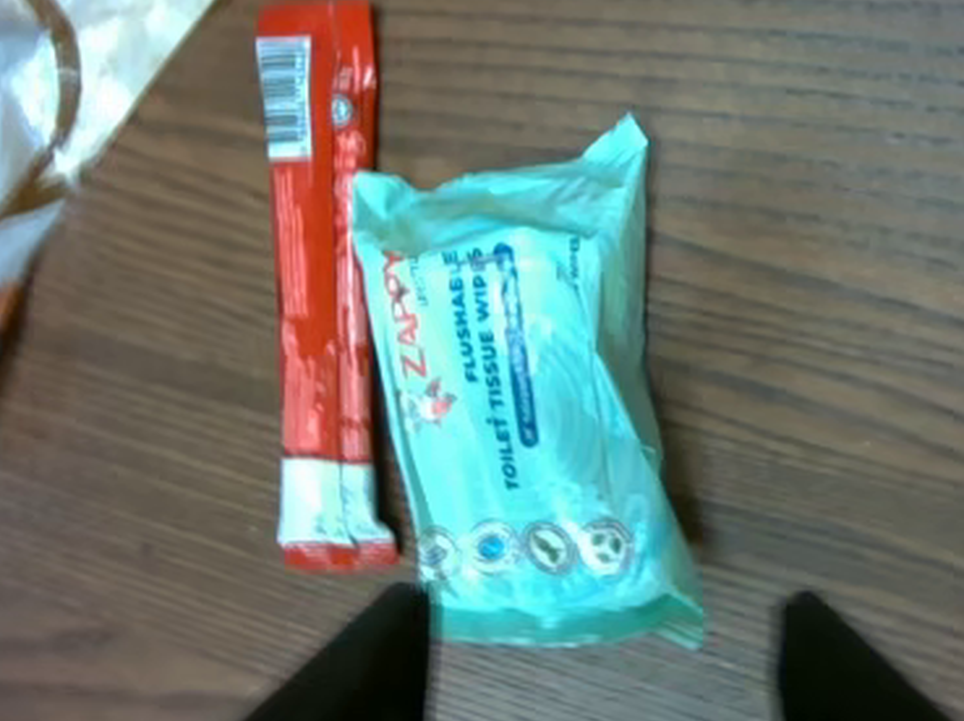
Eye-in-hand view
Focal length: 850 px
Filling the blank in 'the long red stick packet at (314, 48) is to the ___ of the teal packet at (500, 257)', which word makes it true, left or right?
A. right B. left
B
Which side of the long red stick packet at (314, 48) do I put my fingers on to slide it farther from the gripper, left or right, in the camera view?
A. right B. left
A
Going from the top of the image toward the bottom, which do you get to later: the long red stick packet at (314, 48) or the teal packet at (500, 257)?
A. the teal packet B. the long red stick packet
A
